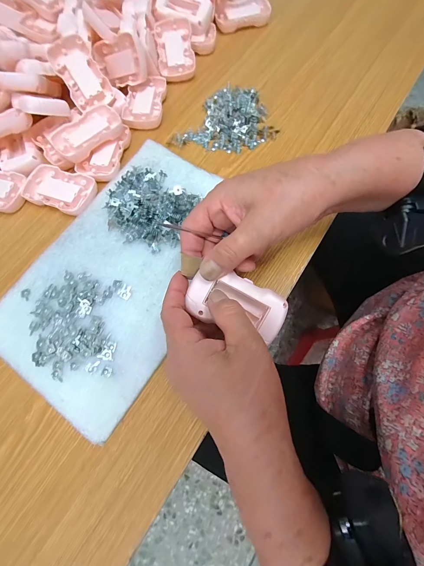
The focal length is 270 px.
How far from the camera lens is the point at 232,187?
20.6 centimetres

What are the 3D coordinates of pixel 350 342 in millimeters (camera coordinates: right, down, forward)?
(180, 77, 344)

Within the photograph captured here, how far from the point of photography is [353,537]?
0.178m

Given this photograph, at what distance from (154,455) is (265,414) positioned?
0.134 meters

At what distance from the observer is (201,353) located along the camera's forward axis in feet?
0.601

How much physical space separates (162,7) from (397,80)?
0.372 meters

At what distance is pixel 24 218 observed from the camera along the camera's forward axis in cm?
33.7

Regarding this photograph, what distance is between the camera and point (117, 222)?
12.03 inches

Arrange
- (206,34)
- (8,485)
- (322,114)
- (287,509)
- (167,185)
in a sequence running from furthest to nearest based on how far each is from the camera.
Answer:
(206,34) > (322,114) > (167,185) > (8,485) > (287,509)

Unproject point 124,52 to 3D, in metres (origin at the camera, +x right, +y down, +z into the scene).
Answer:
(-0.120, -0.314, 0.362)

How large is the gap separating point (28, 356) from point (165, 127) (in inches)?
13.47

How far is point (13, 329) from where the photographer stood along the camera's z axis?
27.9 centimetres

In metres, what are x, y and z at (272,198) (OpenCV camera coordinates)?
(0.043, -0.060, 0.190)

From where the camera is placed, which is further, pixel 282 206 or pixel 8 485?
pixel 8 485

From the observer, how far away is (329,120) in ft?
1.212

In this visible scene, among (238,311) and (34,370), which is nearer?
(238,311)

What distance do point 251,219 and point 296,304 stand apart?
2.934ft

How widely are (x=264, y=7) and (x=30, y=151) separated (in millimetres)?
442

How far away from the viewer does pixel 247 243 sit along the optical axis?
7.78 inches

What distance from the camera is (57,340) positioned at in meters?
0.271

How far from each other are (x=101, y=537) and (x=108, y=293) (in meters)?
0.212

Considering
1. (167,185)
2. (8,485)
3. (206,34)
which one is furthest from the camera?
(206,34)

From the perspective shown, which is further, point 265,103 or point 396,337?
point 265,103
